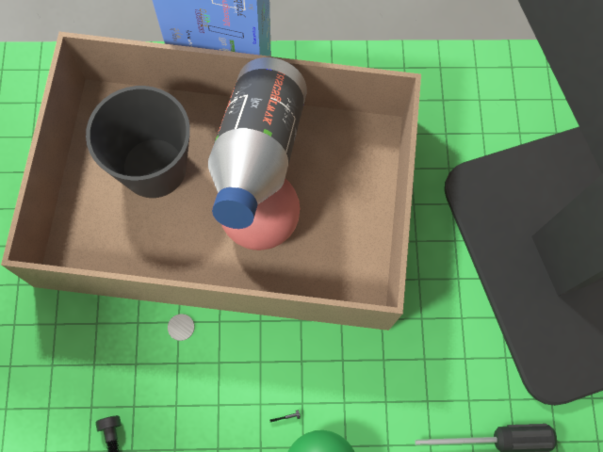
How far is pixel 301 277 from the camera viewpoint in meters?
0.622

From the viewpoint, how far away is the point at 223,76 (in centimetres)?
63.7

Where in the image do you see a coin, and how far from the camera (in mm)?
[181, 327], 608 mm

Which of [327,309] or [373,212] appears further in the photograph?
[373,212]

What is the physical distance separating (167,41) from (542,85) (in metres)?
0.345

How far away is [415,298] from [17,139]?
0.379 metres

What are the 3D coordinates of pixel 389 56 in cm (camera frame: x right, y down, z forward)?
(8.3, -15.9, 69.1)

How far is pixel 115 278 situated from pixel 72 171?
0.483 feet

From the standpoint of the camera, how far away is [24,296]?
2.017 ft

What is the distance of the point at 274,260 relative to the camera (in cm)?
62.6

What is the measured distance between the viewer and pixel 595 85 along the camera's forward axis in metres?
0.514

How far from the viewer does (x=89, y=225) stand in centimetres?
63.1

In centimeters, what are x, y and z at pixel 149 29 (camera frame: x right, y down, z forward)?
(-33.1, -42.8, 160.0)

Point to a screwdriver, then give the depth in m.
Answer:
(510,439), 0.570 m

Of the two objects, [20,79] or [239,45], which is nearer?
[239,45]

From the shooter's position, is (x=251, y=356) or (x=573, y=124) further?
(x=573, y=124)

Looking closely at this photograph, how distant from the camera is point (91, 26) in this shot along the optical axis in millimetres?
1599

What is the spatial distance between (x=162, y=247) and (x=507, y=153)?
0.314m

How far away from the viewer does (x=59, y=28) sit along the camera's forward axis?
1.595m
